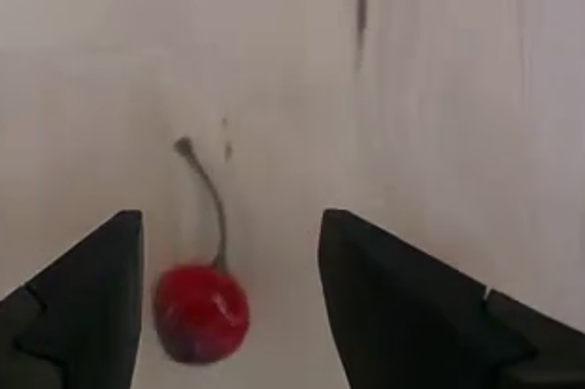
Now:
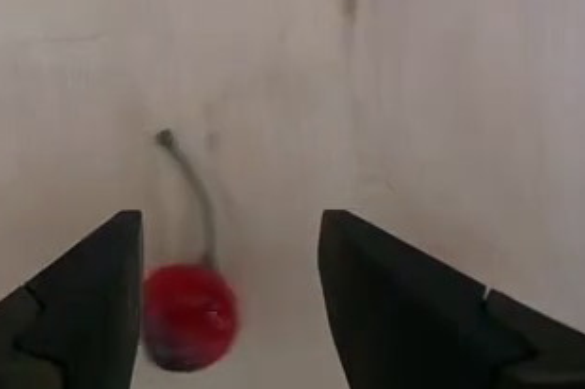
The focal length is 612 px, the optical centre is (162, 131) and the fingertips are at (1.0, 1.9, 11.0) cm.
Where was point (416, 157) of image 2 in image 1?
[417, 172]
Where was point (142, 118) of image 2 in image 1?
[163, 125]
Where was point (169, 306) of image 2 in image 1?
[183, 304]
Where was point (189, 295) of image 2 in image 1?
[203, 293]
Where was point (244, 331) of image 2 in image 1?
[254, 328]
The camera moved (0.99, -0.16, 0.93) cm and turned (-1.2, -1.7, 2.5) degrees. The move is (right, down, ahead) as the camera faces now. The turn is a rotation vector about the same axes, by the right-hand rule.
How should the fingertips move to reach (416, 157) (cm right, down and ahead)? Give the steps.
Match in image 1: (417, 172)
Lens distortion: small
With the camera's turn undone = (417, 172) rotated by (1.2, 1.7, -2.5) degrees = (440, 148)
Disparity in x = 440 − 416 = 24 px
Pixels from centre = 440 − 162 = 278 px
Depth = (focal length × move right − pixels from centre × move ahead) / disparity = (612 × 0.99 − 278 × 0.93) / 24 = (605.88 − 258.54) / 24 = 347.34 / 24 = 14.5 cm
Right of the camera = (x − centre x) × depth / focal length = (416 − 162) × 14.5 / 612 = 6.0 cm
Down from the camera = (y − centre y) × depth / focal length = (157 − 131) × 14.5 / 612 = 0.6 cm
Offset = (right, down, depth) − fingertips = (6.0, 0.6, 14.5) − (1.0, 1.9, 11.0) = (5.0, -1.3, 3.5) cm
Between the fingers? no
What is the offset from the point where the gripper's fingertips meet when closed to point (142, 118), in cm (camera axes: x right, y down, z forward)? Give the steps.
Match in image 1: (163, 125)
Lens distortion: small
With the camera's turn undone = (163, 125) rotated by (1.2, 1.7, -2.5) degrees = (181, 112)
Disparity in x = 181 − 142 = 39 px
Pixels from centre = 181 − 162 = 19 px
Depth = (focal length × move right − pixels from centre × move ahead) / disparity = (612 × 0.99 − 19 × 0.93) / 39 = (605.88 − 17.67) / 39 = 588.21 / 39 = 15.1 cm
Right of the camera = (x − centre x) × depth / focal length = (142 − 162) × 15.1 / 612 = -0.5 cm
Down from the camera = (y − centre y) × depth / focal length = (118 − 131) × 15.1 / 612 = -0.3 cm
Offset = (right, down, depth) − fingertips = (-0.5, -0.3, 15.1) − (1.0, 1.9, 11.0) = (-1.5, -2.2, 4.1) cm
Between the fingers? no
